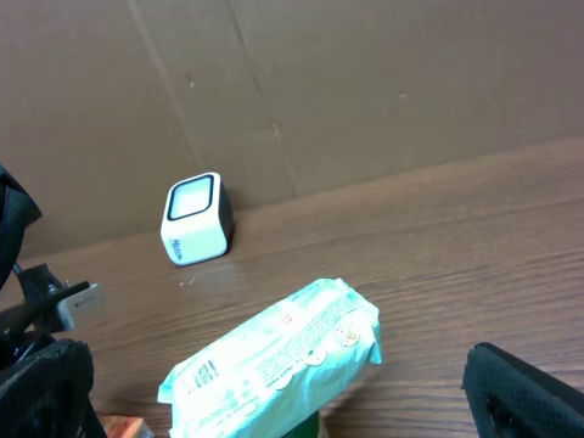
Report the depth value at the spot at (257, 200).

Around 669 mm.

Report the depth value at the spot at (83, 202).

Around 743 mm.

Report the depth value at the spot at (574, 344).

Around 275 mm.

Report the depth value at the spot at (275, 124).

Around 601 mm.

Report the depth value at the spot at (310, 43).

Around 537 mm.

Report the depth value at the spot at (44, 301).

Around 277 mm.

